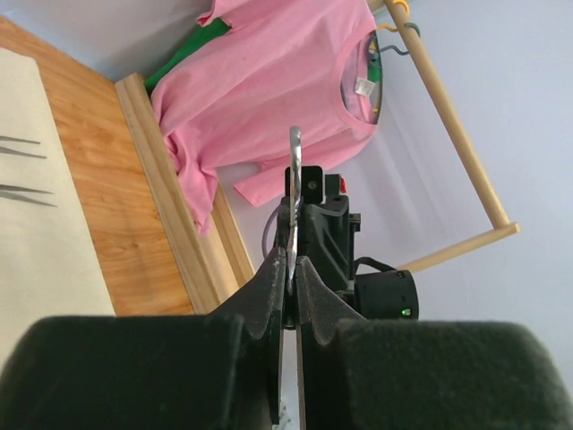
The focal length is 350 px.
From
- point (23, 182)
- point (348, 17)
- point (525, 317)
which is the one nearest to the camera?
point (23, 182)

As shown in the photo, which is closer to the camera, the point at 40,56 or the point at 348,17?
the point at 40,56

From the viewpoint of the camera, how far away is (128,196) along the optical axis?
0.572 metres

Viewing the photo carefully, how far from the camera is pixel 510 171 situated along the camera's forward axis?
29.04 inches

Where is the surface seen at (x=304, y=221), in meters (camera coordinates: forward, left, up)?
(0.230, -0.008, -0.002)

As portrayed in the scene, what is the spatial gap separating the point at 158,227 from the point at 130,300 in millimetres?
171

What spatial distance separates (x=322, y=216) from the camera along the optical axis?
26.5cm

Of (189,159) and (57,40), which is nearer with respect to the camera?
(57,40)

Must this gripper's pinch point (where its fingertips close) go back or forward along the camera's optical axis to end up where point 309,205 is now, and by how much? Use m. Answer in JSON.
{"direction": "forward", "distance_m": 0.083}

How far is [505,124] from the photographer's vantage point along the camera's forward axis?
74.1cm

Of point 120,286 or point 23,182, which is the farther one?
point 120,286

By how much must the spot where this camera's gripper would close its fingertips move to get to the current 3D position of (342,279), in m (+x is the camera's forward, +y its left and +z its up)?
(0.117, -0.039, -0.029)

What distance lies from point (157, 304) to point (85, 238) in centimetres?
15.0

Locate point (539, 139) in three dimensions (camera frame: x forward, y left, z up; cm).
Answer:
(72.6, -52.0, 16.6)

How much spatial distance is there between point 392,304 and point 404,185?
48.3 centimetres

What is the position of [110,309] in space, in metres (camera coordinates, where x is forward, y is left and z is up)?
(0.430, 0.225, -0.113)

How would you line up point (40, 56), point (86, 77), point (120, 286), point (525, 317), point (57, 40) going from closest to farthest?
point (120, 286), point (40, 56), point (57, 40), point (86, 77), point (525, 317)

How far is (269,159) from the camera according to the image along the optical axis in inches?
31.98

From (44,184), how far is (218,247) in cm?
43.8

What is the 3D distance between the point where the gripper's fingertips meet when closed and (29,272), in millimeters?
335

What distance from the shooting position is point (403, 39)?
2.242ft

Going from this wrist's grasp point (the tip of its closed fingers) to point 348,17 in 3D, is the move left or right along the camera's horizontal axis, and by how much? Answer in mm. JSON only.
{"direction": "right", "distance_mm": 105}

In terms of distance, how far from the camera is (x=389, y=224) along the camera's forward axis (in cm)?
78.4

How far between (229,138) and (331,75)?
0.260 m

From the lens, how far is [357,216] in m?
0.335

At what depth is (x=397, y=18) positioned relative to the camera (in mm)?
679

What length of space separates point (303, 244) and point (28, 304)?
290mm
